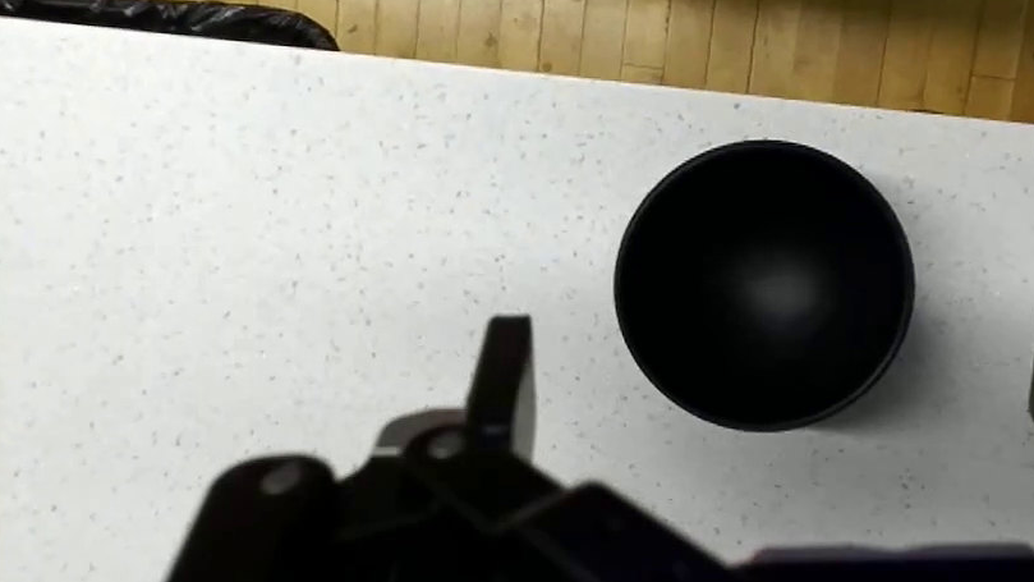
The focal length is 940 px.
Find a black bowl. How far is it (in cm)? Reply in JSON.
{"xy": [766, 285], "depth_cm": 44.2}
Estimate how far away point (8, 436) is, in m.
0.497
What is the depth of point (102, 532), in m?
0.501
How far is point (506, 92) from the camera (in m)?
0.444
